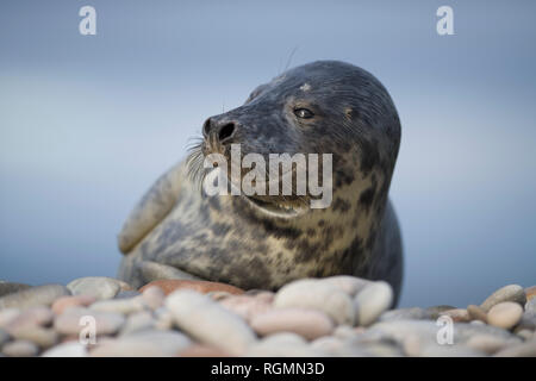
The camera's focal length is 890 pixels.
### Measure the width of the grey seal from the image. I need it in m. Roughly is fine. Tell me briefly.
Around 0.5 m, I'd say.

### Estimate the distance between the camera and the pebble located at <193, 286>. I need it in m. Roughly is fine. Tell me briefly.
That's 1.4 m.

### What's the depth of the grey seal in this frame (m)? Roughly is fine. Tell me briefly.
Depth: 1.5 m.

